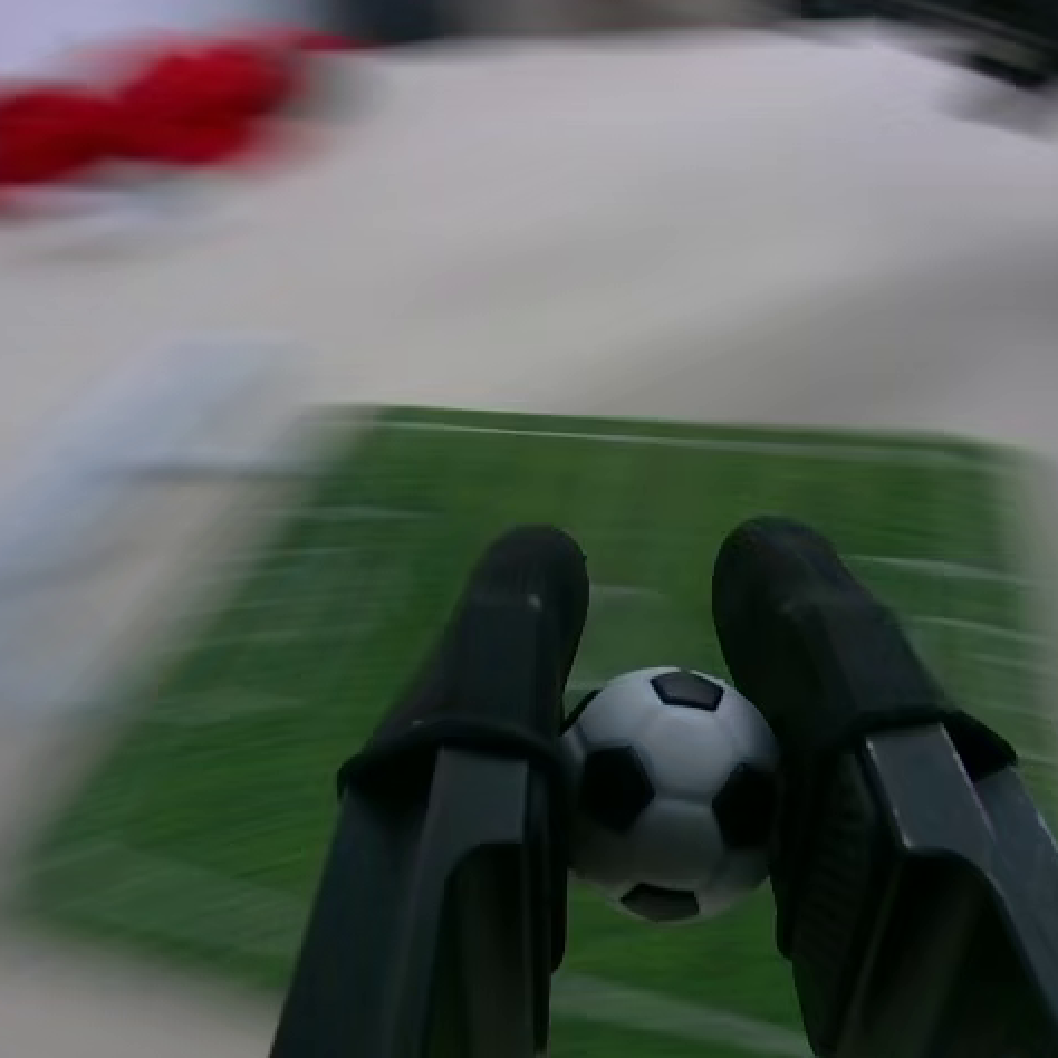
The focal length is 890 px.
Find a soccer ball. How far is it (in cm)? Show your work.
Location: (672, 793)
Opposite edges: (670, 668), (670, 920)
Size in the image = 920 - 668 = 252 px
Physical size ≈ 2.2 cm
Depth = focal length × physical size / size in the image = 890 × 2.2 / 252 = 7.8 cm
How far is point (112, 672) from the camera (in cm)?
23.7
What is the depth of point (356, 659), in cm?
23.2
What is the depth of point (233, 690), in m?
0.23
